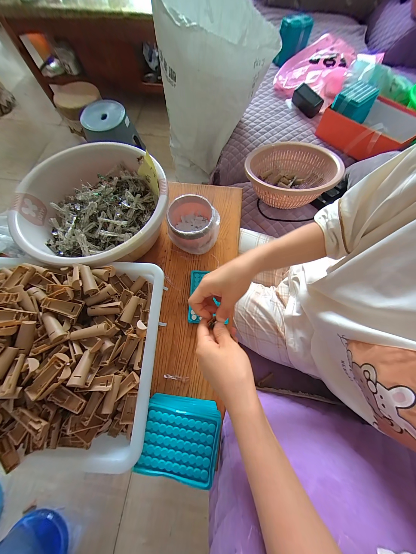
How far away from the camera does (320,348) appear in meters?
0.328

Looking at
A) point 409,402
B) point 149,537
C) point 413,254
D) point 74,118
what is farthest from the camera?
point 74,118

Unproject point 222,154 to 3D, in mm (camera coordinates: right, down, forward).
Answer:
(61, -523, 770)

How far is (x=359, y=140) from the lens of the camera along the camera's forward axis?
60.4 centimetres

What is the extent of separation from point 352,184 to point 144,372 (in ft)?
2.522

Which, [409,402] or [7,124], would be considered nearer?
[409,402]

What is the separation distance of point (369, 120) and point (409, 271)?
0.820 m

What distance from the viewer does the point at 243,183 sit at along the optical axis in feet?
2.329

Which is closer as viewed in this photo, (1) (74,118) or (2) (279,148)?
(2) (279,148)

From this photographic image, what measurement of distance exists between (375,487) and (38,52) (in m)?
2.896

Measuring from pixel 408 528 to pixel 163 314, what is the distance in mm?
438

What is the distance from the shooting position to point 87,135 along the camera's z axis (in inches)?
42.58

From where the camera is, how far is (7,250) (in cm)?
45.3

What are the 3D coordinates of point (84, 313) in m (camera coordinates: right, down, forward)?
(-0.223, 0.066, 0.324)

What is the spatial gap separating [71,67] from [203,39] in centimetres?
141.7

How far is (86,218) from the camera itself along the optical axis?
415 millimetres

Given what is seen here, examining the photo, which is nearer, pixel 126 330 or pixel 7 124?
pixel 126 330

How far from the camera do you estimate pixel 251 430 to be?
168 millimetres

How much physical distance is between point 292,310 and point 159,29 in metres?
0.954

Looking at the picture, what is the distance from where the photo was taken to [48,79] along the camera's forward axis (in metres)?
1.251

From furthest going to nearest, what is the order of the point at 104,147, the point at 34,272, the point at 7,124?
1. the point at 7,124
2. the point at 104,147
3. the point at 34,272

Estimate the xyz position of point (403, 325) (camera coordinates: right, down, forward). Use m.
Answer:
(0.219, 0.054, 0.202)

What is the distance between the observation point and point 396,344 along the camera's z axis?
195 millimetres
